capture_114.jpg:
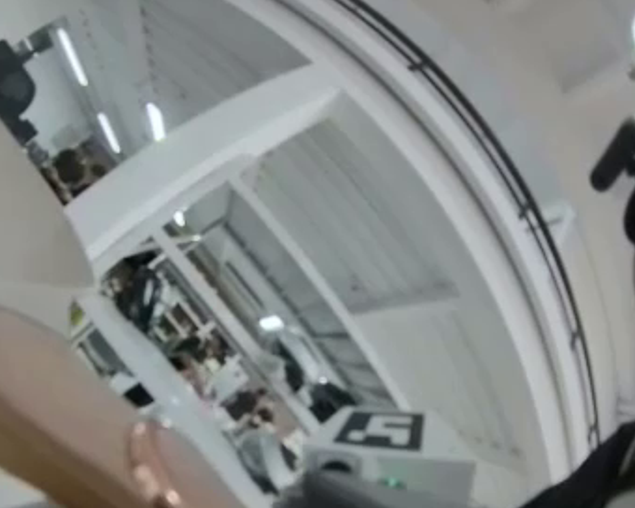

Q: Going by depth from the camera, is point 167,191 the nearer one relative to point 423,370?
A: Yes.
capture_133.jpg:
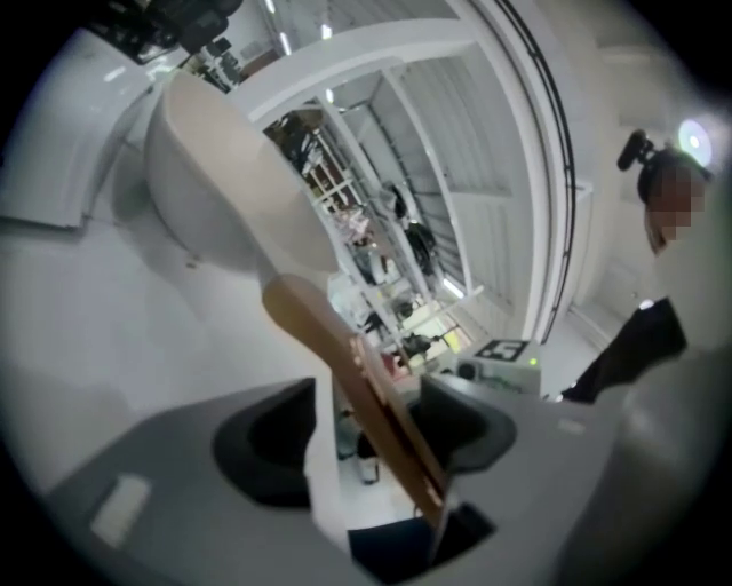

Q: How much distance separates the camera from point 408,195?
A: 3.5 feet.
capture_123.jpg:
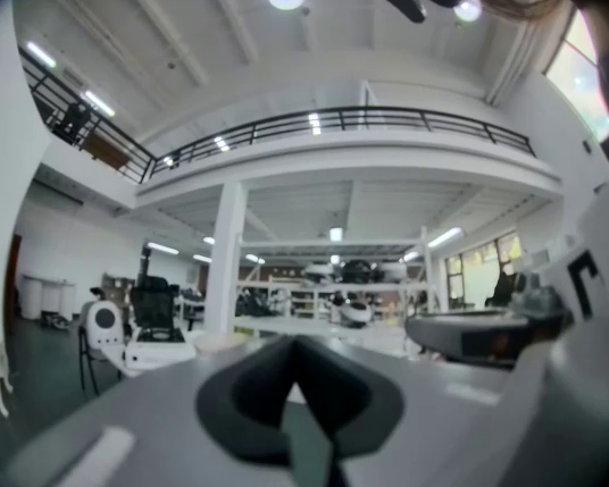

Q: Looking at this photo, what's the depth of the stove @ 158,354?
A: 1.4 feet.
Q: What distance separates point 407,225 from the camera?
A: 12.1 feet.
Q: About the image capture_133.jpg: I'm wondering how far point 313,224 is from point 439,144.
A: 9.3 feet.
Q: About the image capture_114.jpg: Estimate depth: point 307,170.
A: 8.6 feet.
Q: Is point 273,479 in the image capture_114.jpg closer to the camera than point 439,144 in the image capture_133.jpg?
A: Yes.
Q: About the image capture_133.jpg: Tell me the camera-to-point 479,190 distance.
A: 5.8 feet.
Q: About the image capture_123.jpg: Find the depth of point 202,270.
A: 20.2 feet.
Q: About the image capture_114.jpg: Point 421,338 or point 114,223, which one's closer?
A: Point 114,223.
